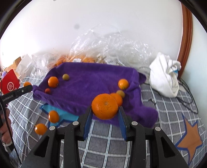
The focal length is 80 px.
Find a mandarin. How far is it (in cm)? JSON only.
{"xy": [105, 106], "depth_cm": 10.6}
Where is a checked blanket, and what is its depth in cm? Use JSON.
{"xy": [106, 137], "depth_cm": 14.9}
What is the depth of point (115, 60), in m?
0.331
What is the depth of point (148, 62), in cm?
34.1
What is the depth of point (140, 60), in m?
0.349
